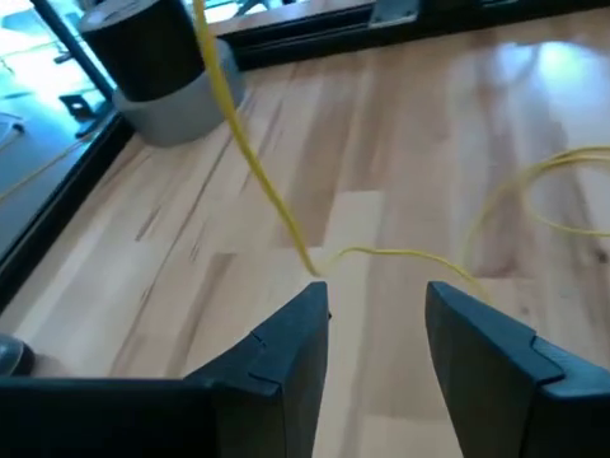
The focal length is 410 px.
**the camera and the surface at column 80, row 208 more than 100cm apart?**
No.

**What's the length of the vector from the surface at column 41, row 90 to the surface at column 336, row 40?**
378cm.

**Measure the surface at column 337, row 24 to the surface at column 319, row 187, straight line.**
28cm.

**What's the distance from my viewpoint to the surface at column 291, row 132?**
41cm.

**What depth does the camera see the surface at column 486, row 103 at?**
34cm.

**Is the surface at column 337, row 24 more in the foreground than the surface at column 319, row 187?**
No.

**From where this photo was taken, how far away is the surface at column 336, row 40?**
48cm.

